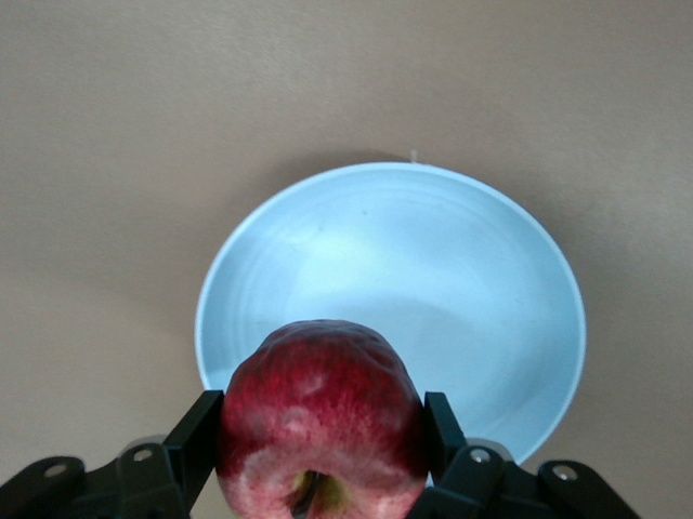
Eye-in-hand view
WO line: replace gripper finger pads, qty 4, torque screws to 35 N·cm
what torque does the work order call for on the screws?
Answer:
The work order calls for 35 N·cm.
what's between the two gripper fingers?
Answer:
a red apple
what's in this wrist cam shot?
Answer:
A black two-finger gripper is holding a red apple in front of a light blue plate on a plain beige surface.
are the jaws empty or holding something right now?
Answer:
They're holding something.
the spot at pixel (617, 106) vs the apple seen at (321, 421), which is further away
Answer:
The spot at pixel (617, 106).
